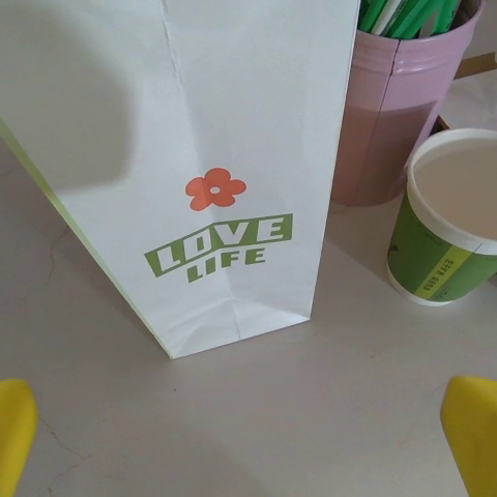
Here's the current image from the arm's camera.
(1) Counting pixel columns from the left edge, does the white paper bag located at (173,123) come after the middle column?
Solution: No
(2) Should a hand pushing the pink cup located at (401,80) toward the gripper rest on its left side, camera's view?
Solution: No
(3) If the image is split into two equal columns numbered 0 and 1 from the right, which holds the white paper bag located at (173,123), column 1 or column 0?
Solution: Column 1
